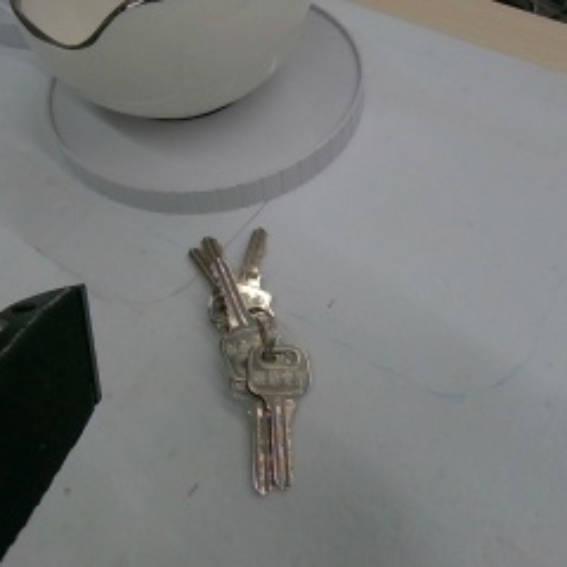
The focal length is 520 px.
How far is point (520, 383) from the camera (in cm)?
19.3
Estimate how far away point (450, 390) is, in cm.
19.3
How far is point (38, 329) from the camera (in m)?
0.076
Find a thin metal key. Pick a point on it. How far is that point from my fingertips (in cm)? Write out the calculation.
Where the fingertips would meet: at (323, 312), depth ≈ 11.2 cm
Thin metal key: at (282, 365), depth ≈ 19.5 cm
Forward = object depth - fingertip depth = 19.5 - 11.2 = 8.3 cm
Right of the fingertips ≈ -0.9 cm
Down from the fingertips ≈ 2.5 cm
Straight-line distance = √(forward² + right² + down²) = √(8.3² + (-0.9)² + 2.5²) = 8.7 cm
